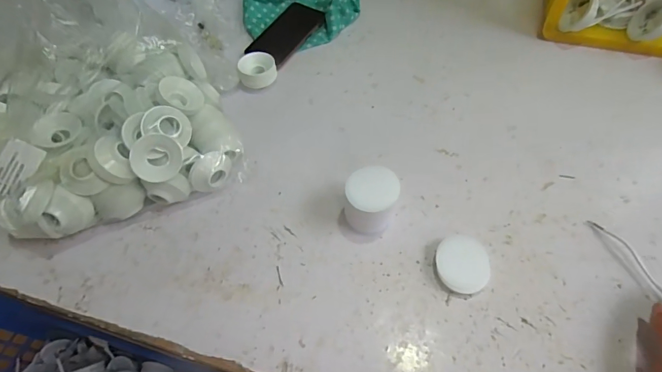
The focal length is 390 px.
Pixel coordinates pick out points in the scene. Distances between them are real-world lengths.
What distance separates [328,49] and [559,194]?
17.14 inches

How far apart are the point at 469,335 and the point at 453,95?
0.362 metres

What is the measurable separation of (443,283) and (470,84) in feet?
1.130

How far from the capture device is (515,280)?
43.9 centimetres

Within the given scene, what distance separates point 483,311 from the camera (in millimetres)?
423

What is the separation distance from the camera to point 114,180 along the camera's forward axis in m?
0.467

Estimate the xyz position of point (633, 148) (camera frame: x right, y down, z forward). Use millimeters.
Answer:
(435, -54, 528)

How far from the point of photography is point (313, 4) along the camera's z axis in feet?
2.408

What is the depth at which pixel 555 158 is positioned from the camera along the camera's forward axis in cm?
52.7

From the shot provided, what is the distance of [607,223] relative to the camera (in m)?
0.465

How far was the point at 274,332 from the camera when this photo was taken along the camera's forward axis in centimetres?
42.6

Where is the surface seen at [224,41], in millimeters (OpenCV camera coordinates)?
(-183, -251, 677)

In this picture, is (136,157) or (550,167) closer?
(136,157)

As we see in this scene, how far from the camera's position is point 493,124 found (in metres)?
0.563

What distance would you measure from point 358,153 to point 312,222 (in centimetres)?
12.4

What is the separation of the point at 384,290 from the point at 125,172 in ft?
1.093

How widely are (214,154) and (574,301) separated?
46.2 centimetres

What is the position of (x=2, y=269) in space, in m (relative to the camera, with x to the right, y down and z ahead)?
(-0.384, 0.097, 0.480)

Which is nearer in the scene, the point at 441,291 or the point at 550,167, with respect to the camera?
the point at 441,291

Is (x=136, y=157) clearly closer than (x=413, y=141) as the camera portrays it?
Yes

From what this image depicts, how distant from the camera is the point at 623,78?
60.3 centimetres
